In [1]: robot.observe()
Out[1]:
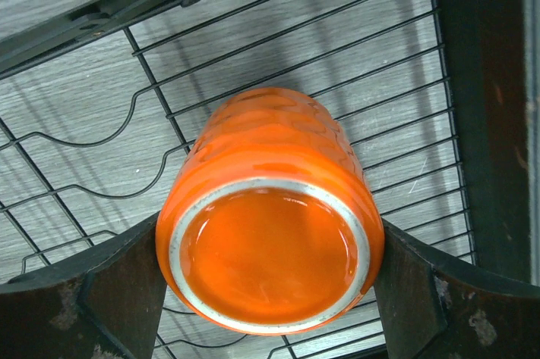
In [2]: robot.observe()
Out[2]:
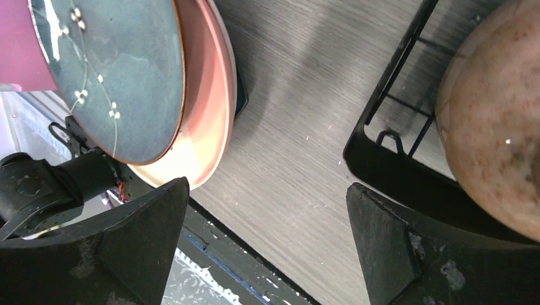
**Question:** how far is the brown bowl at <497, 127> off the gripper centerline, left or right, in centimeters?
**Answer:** 9.0 centimeters right

